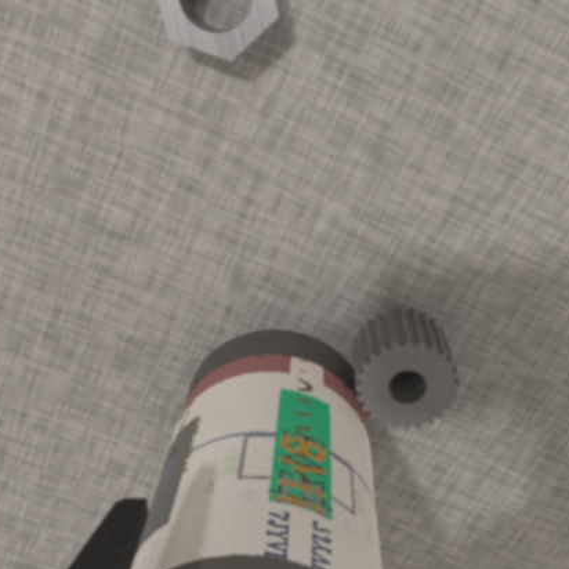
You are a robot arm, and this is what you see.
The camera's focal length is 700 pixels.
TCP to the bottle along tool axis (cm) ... 1.2
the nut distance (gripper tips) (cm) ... 11.6
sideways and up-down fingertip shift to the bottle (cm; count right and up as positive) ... -2.5, -1.2
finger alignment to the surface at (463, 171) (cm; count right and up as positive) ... +2.1, +3.5
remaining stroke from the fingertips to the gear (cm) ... 6.8
